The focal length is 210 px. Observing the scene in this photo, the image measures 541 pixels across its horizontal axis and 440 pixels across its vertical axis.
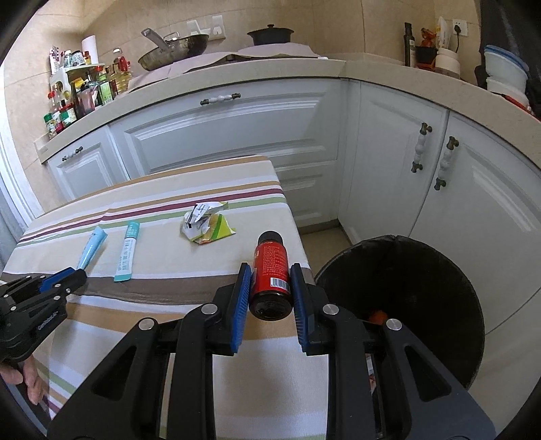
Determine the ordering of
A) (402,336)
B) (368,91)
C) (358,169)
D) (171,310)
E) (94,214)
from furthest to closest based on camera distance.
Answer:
(358,169) → (368,91) → (94,214) → (171,310) → (402,336)

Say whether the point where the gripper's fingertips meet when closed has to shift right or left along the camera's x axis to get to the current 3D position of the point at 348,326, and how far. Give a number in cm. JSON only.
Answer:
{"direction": "right", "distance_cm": 2.8}

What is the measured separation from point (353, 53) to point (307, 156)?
0.494 m

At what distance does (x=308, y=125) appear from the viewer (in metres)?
0.643

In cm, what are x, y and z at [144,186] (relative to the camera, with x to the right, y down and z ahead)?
(-23.0, -5.8, 32.4)

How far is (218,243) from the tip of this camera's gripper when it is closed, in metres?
0.094

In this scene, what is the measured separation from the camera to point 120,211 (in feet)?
0.901

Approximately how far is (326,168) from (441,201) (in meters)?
0.484

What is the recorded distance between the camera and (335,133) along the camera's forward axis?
0.674 metres

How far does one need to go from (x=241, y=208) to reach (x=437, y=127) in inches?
16.20

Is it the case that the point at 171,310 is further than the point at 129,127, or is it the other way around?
the point at 129,127

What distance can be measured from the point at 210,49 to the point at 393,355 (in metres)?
1.244

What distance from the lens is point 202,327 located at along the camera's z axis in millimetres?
66

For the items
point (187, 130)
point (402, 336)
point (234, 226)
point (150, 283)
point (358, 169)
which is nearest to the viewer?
point (402, 336)

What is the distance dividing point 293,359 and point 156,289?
5.33 inches

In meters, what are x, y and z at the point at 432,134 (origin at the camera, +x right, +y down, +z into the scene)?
(0.335, -0.173, 0.311)

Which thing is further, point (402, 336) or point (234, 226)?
point (234, 226)

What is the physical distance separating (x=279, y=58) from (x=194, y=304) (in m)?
0.624

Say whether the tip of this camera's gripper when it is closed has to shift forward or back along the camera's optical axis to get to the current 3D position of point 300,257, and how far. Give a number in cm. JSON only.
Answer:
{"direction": "forward", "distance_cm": 5.5}

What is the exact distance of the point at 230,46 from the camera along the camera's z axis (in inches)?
31.56

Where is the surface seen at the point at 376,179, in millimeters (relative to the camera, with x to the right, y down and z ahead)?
(321, -120, 577)

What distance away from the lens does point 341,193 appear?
33.25 inches

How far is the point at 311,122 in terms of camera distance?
2.088ft

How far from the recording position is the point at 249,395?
3.88 inches

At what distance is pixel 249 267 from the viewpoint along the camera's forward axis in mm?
116

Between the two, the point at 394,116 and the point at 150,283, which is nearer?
the point at 150,283

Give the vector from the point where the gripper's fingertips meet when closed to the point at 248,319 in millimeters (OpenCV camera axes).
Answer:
(-18, 39, 14)
